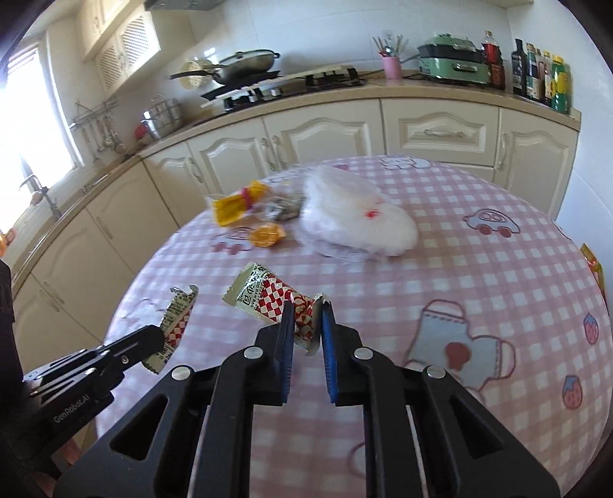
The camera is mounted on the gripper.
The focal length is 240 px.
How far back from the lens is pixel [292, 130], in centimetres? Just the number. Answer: 73.9
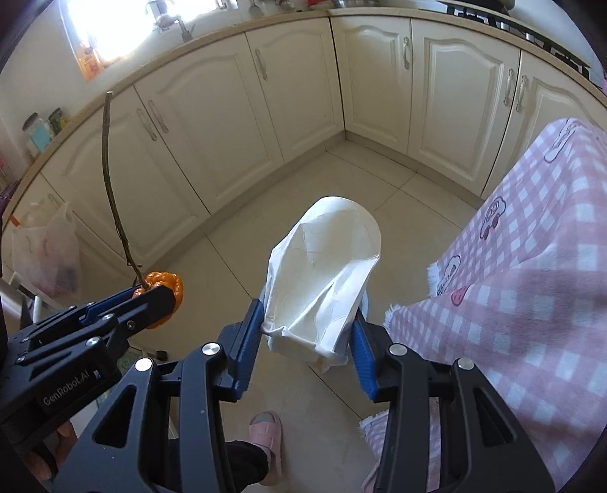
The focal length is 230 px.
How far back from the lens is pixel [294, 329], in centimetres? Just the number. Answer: 9.7
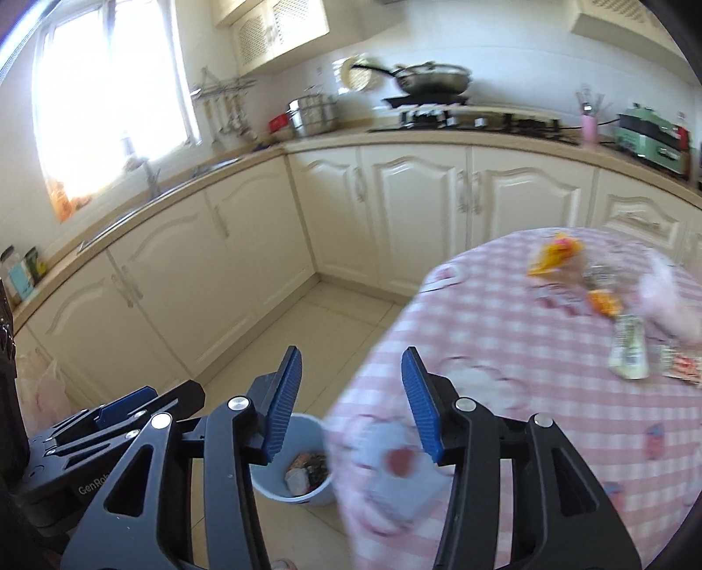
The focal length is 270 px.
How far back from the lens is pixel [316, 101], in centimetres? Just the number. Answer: 120.1
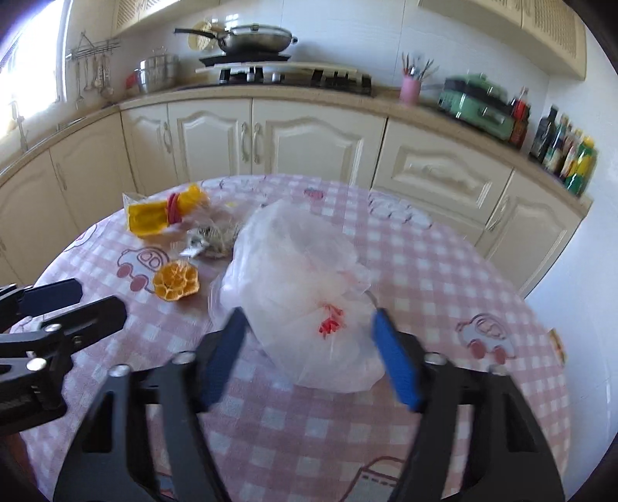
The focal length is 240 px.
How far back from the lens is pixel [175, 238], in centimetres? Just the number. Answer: 19.6
